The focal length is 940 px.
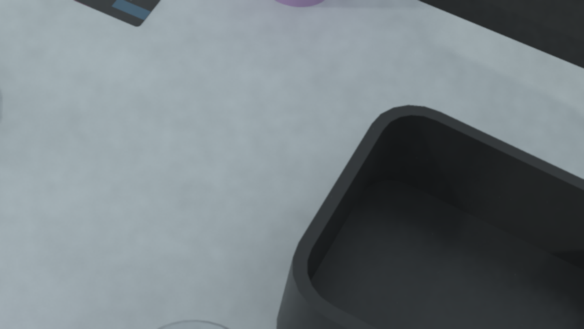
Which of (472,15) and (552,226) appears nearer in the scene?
(552,226)

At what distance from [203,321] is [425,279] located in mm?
186

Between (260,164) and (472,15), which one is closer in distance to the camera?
(260,164)

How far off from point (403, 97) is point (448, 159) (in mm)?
91

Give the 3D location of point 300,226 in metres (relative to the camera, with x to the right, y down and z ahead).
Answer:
(0.005, 0.037, 0.557)

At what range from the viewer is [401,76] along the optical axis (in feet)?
2.099

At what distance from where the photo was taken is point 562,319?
540mm

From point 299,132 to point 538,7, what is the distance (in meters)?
0.257

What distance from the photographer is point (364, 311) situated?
0.526m

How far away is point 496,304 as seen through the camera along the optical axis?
0.540 metres

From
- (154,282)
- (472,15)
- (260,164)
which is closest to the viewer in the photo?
(154,282)

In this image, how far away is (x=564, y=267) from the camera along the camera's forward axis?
56.1 centimetres

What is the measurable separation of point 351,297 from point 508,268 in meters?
0.099

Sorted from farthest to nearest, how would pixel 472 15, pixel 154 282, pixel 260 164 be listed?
pixel 472 15 → pixel 260 164 → pixel 154 282

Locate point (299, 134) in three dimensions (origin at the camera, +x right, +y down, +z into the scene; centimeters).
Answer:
(0.5, -1.9, 59.8)

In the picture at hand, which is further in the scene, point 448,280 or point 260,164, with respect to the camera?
point 260,164

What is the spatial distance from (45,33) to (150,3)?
7.5cm

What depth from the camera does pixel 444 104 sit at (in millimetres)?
630

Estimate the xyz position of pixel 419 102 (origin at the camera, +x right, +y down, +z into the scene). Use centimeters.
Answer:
(8.5, -4.1, 62.8)

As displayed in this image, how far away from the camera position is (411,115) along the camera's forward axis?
0.531 m

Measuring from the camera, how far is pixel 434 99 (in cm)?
63.1

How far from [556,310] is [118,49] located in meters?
0.322

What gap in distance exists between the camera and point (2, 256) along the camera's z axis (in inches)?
20.47
